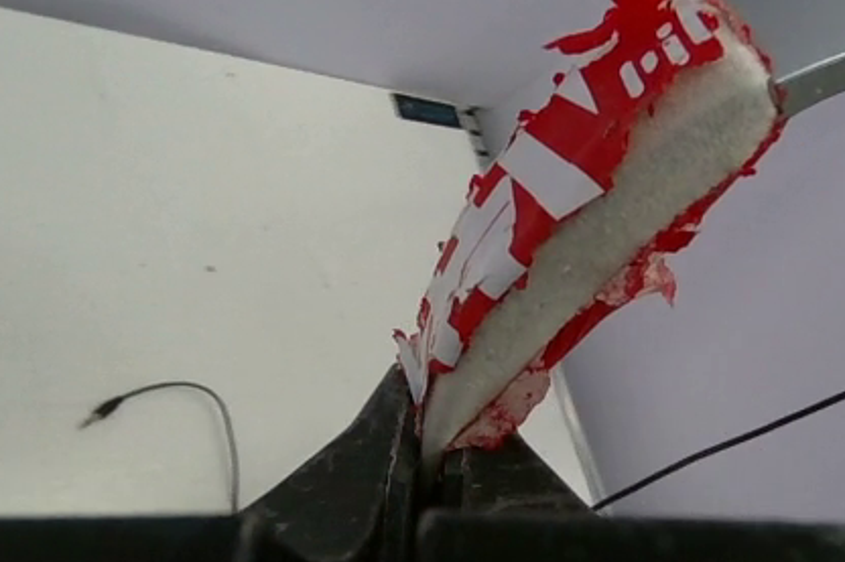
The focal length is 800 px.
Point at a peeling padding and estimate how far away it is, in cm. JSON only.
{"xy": [606, 177], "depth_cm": 8.6}
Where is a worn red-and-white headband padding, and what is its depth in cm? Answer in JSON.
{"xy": [679, 90], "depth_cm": 8.2}
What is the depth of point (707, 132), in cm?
8.3
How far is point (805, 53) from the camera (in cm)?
8.2
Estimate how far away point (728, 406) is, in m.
0.84
